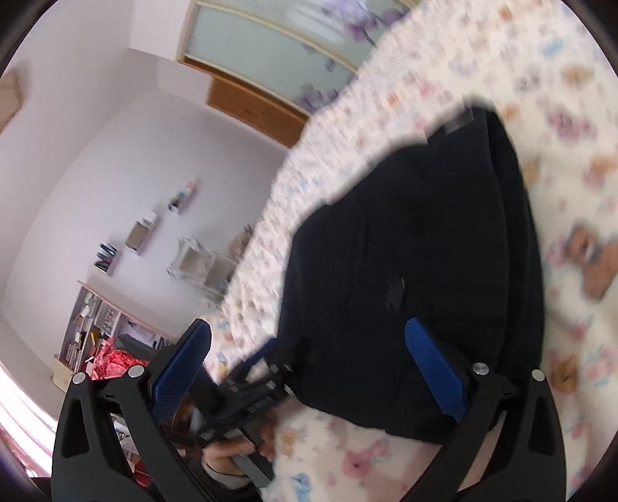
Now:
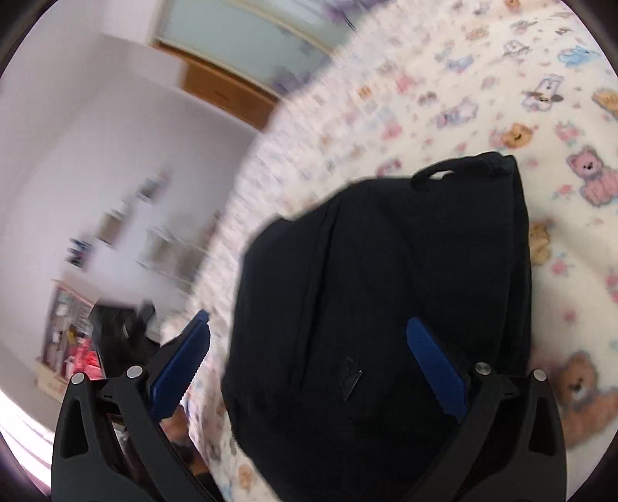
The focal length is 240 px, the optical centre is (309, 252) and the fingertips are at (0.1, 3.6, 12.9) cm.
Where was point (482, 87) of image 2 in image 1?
[484, 82]
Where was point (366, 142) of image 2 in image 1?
[399, 136]
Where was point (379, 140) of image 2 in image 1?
[410, 132]
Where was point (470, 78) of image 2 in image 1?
[475, 78]
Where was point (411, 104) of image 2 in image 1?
[433, 102]
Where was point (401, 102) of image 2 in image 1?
[424, 103]
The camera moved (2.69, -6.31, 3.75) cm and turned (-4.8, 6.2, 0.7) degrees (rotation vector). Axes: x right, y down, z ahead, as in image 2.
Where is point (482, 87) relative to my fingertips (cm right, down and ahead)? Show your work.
Same point in image 1: (484, 82)
Lens distortion: too large to triangulate
Depth ≈ 12.3 cm
Right of the camera ≈ 14.4 cm
Down from the camera ≈ -13.8 cm
From the fingertips = (right, down, depth) - fingertips = (14.4, -13.8, 12.3) - (0.1, 3.6, 12.9) = (14.3, -17.4, -0.6) cm
Between the fingers? no
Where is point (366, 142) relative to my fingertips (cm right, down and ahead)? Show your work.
Same point in image 1: (399, 136)
Lens distortion: too large to triangulate
Depth ≈ 26.3 cm
Right of the camera ≈ 6.9 cm
Down from the camera ≈ -13.3 cm
From the fingertips = (right, down, depth) - fingertips = (6.9, -13.3, 26.3) - (0.1, 3.6, 12.9) = (6.8, -16.9, 13.4) cm
Between the fingers? no
